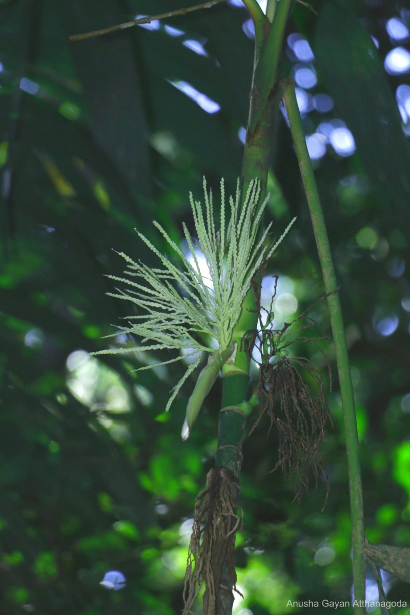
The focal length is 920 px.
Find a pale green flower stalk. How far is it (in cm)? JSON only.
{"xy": [198, 291], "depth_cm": 103.1}
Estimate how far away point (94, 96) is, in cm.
129.4
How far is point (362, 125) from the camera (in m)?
1.145
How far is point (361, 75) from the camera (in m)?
1.188
